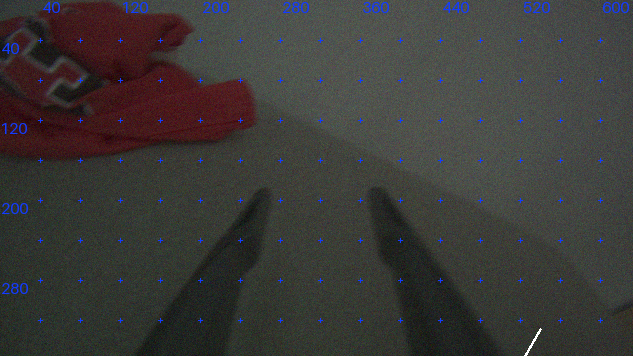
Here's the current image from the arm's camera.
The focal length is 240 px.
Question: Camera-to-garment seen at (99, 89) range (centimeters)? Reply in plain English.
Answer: Roughly 19.6cm.

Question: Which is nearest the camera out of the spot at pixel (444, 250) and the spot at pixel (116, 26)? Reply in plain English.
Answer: Going with the spot at pixel (116, 26).

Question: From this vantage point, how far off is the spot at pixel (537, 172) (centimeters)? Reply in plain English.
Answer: Its depth is about 65.6cm.

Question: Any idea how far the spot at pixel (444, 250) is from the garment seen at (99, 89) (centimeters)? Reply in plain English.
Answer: Straight line: 40.8cm.

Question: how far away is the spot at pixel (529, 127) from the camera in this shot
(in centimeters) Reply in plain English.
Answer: The spot at pixel (529, 127) sits about 59.9cm away.

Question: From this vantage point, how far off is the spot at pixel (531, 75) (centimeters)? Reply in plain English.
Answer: It's about 54.0cm away.

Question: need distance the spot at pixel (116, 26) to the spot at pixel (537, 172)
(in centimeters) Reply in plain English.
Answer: Roughly 91.9cm.

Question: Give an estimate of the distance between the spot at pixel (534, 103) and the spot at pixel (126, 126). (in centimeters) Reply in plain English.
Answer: Just about 80.6cm.

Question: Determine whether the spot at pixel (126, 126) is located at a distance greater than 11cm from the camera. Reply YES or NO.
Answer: YES

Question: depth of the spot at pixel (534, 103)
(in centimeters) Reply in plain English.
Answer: Estimated at 57.0cm.

